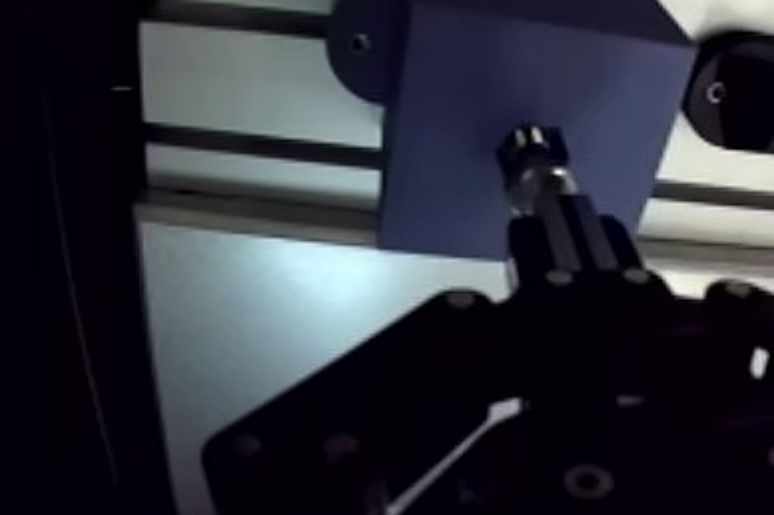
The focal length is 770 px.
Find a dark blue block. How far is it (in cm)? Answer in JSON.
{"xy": [545, 46], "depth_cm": 18.7}
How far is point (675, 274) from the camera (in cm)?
30.6
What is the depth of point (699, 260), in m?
0.31
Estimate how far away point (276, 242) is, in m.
0.29
